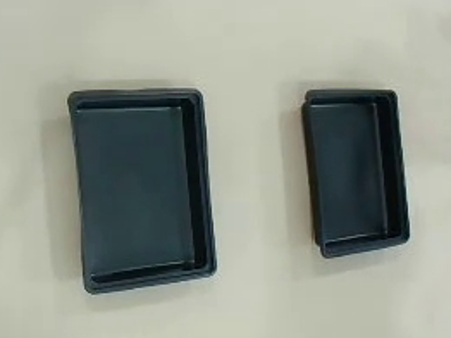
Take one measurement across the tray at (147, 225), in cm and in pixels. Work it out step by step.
True size ≈ 18.8 cm
Edges: (135, 92), (150, 285)
Size in the image = sqrt((150 - 135)^2 + (285 - 92)^2) = 194 px
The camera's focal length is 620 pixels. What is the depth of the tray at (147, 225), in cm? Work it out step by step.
Depth = focal length * true size / size in the image = 620 * 18.8 / 194 = 60.1 cm
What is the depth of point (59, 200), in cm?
58.9
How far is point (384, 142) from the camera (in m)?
0.743
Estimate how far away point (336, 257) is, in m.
0.694
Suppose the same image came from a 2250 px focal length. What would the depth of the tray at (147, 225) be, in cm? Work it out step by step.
Depth = focal length * true size / size in the image = 2250 * 18.8 / 194 = 218.0 cm
